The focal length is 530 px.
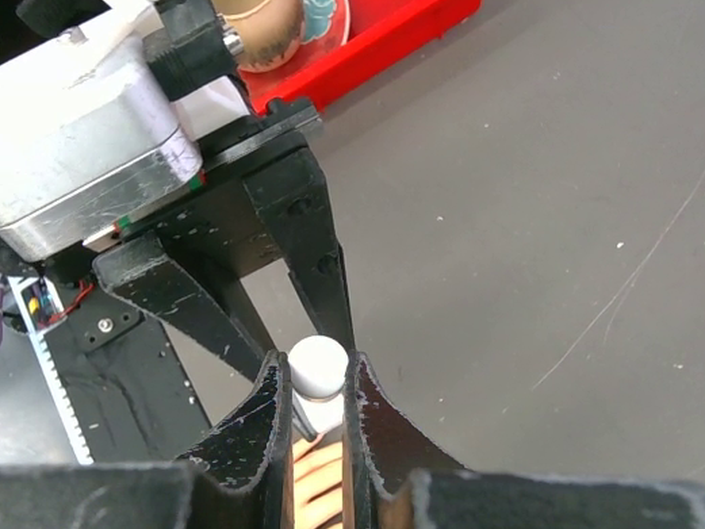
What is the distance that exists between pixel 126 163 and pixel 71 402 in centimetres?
49.0

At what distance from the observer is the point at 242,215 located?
0.178 m

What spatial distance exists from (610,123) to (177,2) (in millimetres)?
508

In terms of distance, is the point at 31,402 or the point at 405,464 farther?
the point at 31,402

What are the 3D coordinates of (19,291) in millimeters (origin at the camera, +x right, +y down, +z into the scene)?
(-354, 29, 550)

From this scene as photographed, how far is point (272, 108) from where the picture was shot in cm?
16.6

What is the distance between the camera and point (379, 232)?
51.4 cm

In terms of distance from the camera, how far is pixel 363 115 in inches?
21.82

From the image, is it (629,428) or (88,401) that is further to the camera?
(88,401)

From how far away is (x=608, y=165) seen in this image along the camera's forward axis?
19.79 inches

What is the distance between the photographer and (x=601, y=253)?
479 millimetres

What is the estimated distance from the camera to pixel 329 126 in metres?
0.556

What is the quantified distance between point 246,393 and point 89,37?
16.53 inches

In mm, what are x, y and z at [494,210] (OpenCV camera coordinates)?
(133, -50, 505)

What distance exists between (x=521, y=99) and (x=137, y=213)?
47.2 centimetres

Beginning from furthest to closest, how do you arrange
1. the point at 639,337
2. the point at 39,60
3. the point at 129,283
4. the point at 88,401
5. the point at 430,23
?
1. the point at 430,23
2. the point at 88,401
3. the point at 639,337
4. the point at 129,283
5. the point at 39,60

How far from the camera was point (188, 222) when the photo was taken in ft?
0.530

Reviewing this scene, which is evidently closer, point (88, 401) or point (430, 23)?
point (88, 401)

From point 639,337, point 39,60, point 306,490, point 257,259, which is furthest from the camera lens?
point 639,337

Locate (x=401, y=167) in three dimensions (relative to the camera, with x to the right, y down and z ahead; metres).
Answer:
(0.048, -0.096, 0.531)

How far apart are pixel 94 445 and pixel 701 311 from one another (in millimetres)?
558

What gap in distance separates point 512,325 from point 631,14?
344 millimetres

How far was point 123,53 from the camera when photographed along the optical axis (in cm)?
9.5
